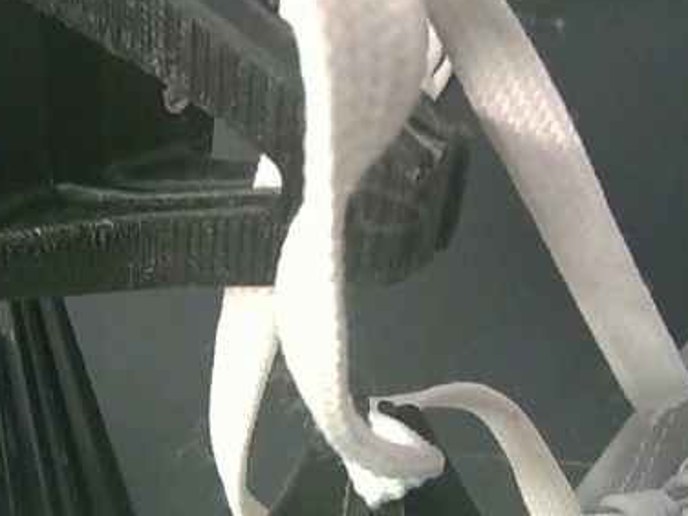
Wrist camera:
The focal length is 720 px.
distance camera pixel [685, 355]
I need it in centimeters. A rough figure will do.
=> around 17 cm
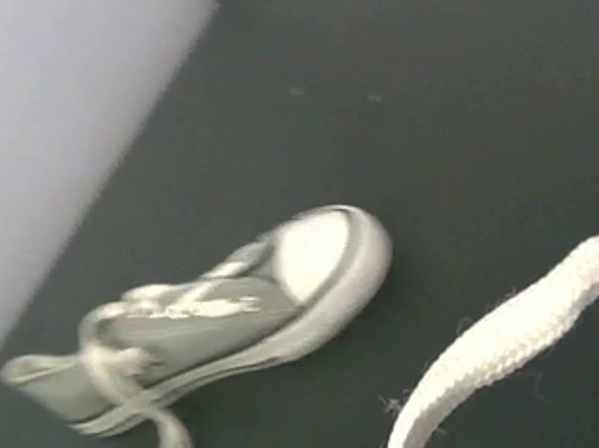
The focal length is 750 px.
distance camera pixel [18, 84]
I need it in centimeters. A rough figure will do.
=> around 69 cm
